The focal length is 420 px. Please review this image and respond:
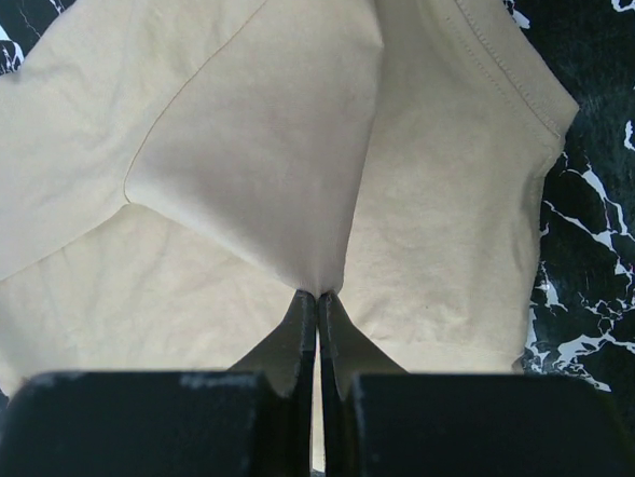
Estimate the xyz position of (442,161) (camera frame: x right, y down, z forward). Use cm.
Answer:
(6.9, -4.2, 23.1)

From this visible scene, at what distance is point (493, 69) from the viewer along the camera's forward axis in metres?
0.204

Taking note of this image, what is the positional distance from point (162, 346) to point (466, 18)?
345 millimetres

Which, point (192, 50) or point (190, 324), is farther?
point (190, 324)

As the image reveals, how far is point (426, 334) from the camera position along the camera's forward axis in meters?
0.276

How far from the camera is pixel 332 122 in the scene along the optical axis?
201 millimetres

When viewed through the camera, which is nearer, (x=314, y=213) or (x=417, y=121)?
(x=314, y=213)

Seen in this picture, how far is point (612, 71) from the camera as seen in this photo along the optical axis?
0.188 m

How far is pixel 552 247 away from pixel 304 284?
15.5 cm

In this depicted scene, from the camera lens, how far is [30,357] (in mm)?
476

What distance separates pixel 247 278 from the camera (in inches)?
12.31

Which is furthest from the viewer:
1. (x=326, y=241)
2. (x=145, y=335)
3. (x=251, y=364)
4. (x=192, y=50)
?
(x=145, y=335)

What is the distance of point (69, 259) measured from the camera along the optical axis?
14.83 inches

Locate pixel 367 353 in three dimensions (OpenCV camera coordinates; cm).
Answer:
(1.0, 2.4, 8.8)

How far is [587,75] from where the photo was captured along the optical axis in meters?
0.192

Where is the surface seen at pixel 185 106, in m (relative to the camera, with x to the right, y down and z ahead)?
(-0.078, -0.078, 0.250)

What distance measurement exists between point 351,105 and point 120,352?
13.48 inches

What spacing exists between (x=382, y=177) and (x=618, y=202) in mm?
121

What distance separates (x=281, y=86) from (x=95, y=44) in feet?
0.478

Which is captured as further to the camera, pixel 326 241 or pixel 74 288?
pixel 74 288

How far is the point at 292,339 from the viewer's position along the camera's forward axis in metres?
0.096

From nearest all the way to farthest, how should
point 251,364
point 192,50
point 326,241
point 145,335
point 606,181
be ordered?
point 251,364
point 326,241
point 606,181
point 192,50
point 145,335

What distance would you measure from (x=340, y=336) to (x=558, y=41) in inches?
7.07
